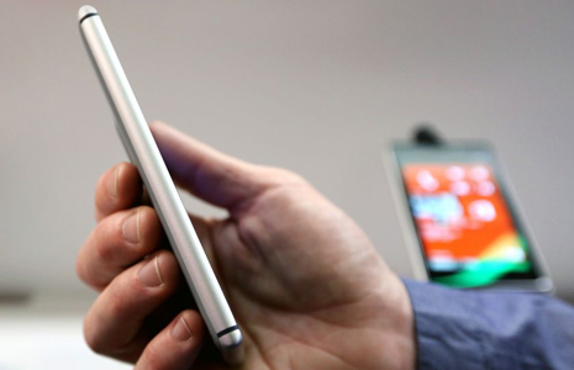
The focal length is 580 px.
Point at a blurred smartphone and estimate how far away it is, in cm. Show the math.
Pixel: (161, 188)
Opposite edges: (82, 8), (237, 363)
Span in pixels = √((237 - 82)² + (363 - 8)²) = 387 px
Real span ≈ 14.2 cm
Depth = focal length · real span / span in pixels = 580 · 14.2 / 387 = 21.3 cm
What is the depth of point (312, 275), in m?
0.289
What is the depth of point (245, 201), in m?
0.304
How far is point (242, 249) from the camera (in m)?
0.300
